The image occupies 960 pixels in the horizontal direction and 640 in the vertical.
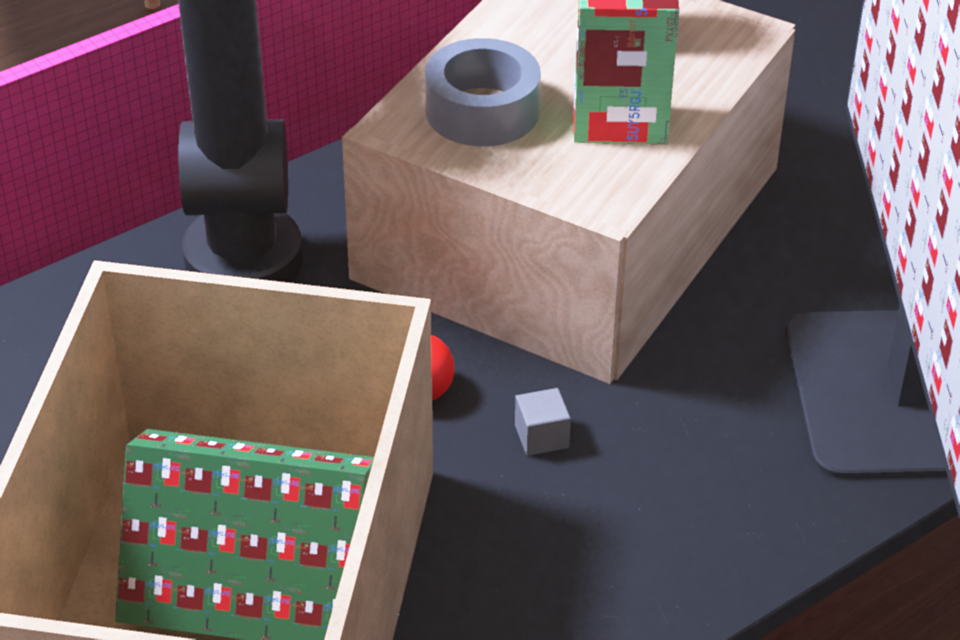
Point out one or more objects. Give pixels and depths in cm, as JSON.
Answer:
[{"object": "box", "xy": [624, 70], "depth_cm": 190.3}]

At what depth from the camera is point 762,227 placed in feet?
7.078

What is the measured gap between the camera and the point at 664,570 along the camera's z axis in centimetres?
181.3

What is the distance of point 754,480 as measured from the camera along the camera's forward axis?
1.892 m

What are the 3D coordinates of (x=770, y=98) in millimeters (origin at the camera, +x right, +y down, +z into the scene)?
(302, -231, 2113)

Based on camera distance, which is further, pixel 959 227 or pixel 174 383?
pixel 174 383

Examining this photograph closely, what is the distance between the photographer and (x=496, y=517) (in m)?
1.857

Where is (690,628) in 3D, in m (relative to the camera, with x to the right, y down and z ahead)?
(0.183, 0.268, 1.765)

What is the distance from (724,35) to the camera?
209.6cm

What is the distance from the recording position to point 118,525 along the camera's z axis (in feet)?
6.049

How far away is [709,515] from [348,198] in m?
0.481

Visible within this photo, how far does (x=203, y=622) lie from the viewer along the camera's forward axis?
171.2cm

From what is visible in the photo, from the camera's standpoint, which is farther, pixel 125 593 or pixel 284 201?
pixel 284 201

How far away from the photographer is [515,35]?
6.869 feet

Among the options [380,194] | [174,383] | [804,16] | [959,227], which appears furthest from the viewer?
[804,16]

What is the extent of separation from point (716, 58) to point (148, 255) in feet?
2.041

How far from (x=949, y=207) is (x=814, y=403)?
0.310 meters

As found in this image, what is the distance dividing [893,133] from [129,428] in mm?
769
